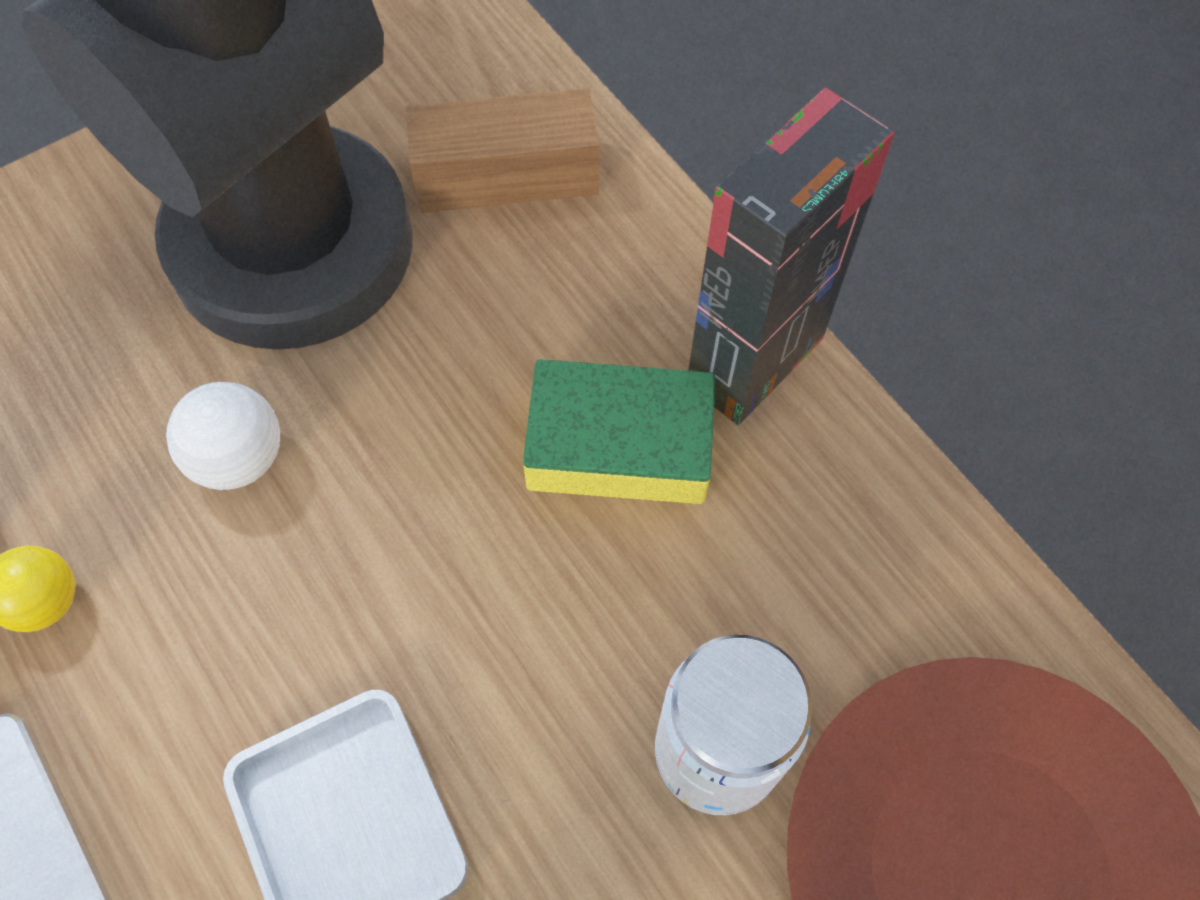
Prompt: Please give distance of the box at (783, 248) from the surface at (1143, 808). [metres]
Response: Approximately 0.314m.

Prompt: Taking 0.29m as the threshold, is the tray at (345, 810) beyond it from the camera? Answer yes or no.
Response: Yes.

Prompt: Next, the distance between the tray at (345, 810) and the ball at (34, 588). [metres]
Response: Approximately 0.186m.

Prompt: Between the ball at (34, 588) and the surface at (762, 130), which is further from where the shot was taken?
Response: The surface at (762, 130).

